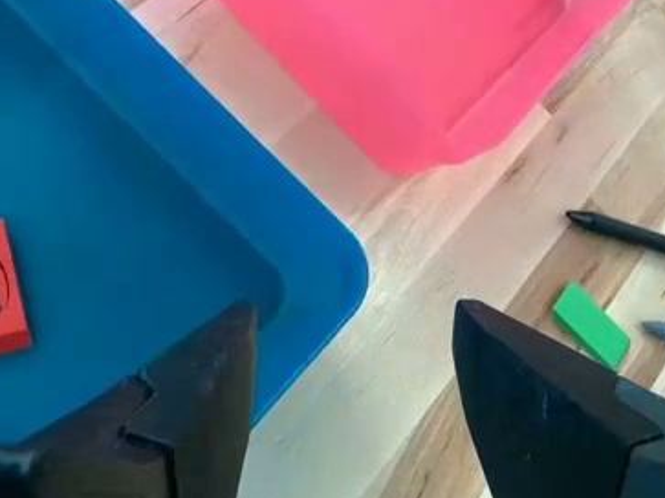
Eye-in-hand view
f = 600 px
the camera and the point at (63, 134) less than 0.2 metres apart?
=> no
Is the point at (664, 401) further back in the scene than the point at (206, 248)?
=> no
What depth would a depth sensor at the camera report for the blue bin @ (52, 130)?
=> approximately 0.241 metres
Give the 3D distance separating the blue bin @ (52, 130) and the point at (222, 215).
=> approximately 0.079 metres
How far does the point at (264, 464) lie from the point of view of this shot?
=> approximately 0.248 metres
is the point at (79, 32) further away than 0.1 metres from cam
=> yes
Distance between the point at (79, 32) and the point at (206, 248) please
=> approximately 0.100 metres
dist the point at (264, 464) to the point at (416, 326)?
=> approximately 0.091 metres
